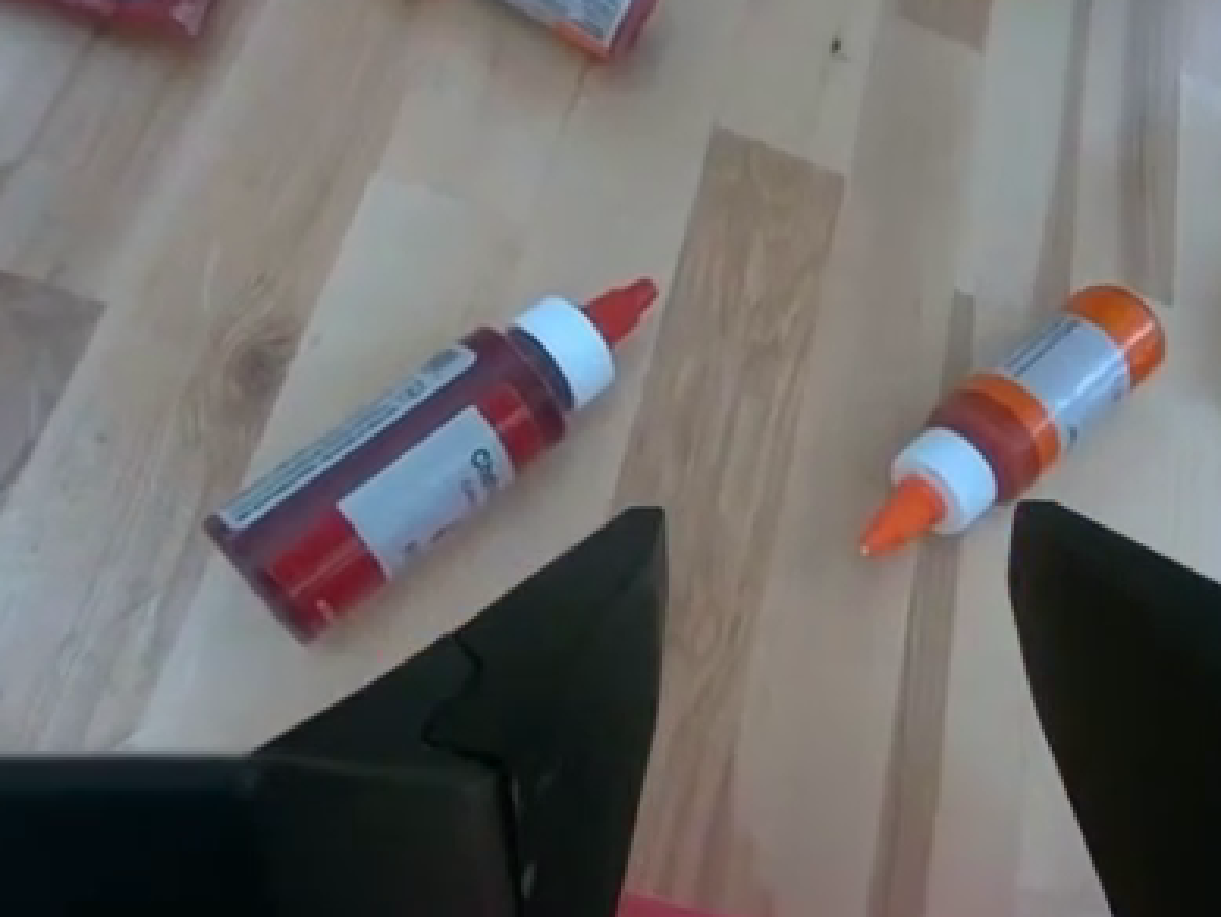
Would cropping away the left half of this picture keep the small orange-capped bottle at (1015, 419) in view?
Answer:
yes
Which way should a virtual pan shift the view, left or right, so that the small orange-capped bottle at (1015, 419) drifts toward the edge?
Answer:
left
